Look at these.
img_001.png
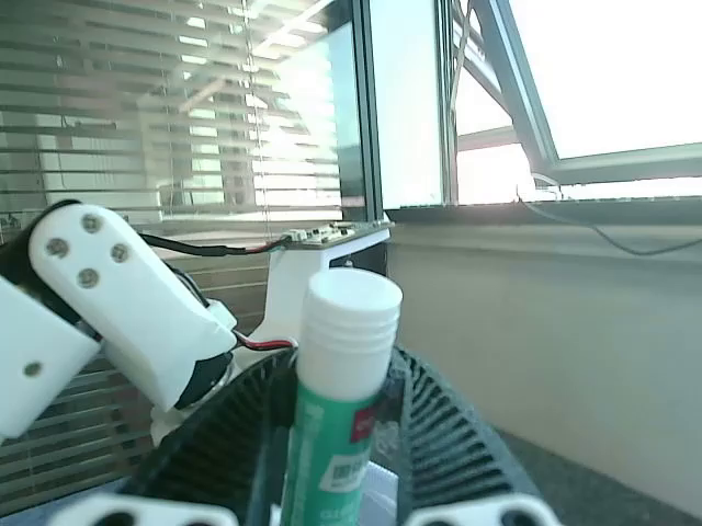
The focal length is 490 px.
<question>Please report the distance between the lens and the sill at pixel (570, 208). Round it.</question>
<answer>About 50 centimetres.</answer>
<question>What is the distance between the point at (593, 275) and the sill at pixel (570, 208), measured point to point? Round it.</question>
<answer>About 7 centimetres.</answer>
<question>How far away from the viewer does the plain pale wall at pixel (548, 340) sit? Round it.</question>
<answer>About 56 centimetres.</answer>
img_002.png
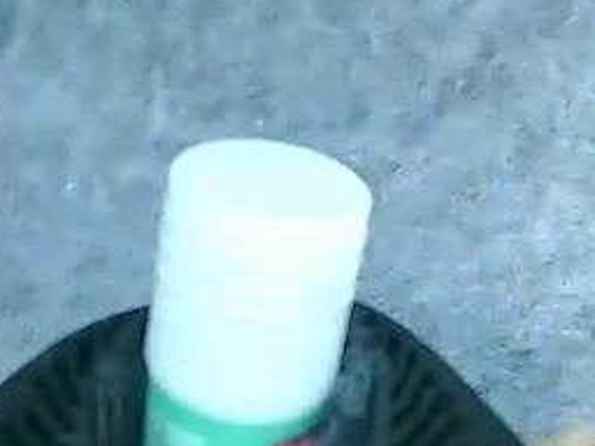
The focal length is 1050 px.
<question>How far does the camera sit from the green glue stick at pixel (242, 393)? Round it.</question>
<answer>About 11 centimetres.</answer>
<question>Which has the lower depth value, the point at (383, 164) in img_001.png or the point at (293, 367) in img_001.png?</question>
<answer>The point at (293, 367) in img_001.png.</answer>
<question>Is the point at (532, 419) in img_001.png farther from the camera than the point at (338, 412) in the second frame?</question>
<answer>Yes.</answer>
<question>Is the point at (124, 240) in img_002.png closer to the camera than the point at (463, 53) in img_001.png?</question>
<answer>Yes.</answer>
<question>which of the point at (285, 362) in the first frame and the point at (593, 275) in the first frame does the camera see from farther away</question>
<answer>The point at (593, 275) in the first frame.</answer>
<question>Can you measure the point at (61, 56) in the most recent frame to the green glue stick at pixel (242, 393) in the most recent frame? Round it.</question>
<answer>About 9 centimetres.</answer>
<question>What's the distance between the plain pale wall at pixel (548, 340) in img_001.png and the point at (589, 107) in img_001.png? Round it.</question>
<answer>About 36 centimetres.</answer>
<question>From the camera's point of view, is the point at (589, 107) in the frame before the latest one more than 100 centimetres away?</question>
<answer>No.</answer>
